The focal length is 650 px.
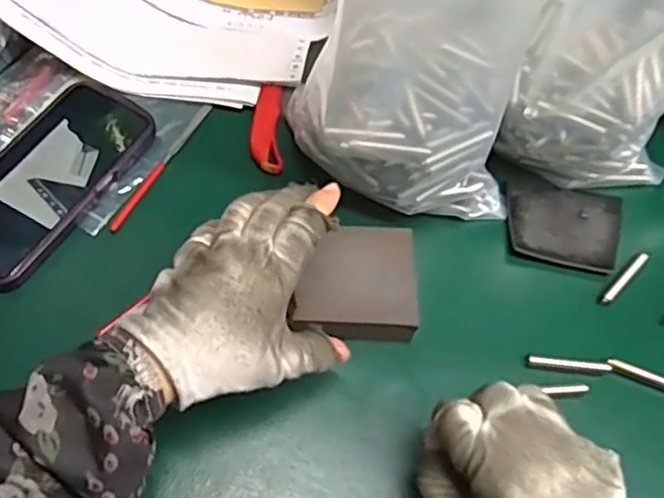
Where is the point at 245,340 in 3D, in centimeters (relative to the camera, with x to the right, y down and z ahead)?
(-4.4, 4.6, 32.1)

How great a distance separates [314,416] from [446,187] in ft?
0.552

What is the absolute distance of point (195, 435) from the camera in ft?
1.189

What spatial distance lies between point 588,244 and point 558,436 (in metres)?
0.191

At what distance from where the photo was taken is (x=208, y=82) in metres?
0.513

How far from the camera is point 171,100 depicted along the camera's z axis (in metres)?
0.500

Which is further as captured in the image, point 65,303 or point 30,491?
point 65,303

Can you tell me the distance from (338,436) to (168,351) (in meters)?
0.127

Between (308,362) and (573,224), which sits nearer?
(308,362)

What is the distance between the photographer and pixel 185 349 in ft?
1.000

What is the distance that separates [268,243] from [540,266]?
0.661 ft

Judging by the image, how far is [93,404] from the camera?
27.8 centimetres

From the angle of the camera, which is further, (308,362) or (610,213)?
(610,213)

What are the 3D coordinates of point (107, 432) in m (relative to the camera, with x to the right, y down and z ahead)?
(-0.100, 0.081, 0.277)

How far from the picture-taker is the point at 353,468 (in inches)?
14.51

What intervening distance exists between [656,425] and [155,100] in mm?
405

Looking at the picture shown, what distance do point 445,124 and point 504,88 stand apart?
0.165 feet

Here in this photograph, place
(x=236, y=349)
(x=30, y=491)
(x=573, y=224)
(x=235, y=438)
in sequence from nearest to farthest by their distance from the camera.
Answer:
1. (x=30, y=491)
2. (x=236, y=349)
3. (x=235, y=438)
4. (x=573, y=224)

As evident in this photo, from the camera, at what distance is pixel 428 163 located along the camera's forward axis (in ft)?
1.328

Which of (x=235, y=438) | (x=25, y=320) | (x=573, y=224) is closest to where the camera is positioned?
(x=235, y=438)

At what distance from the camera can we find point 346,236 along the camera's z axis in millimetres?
426

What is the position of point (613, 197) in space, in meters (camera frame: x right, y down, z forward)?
(0.198, -0.036, 0.495)

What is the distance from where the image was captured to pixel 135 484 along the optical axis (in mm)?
298
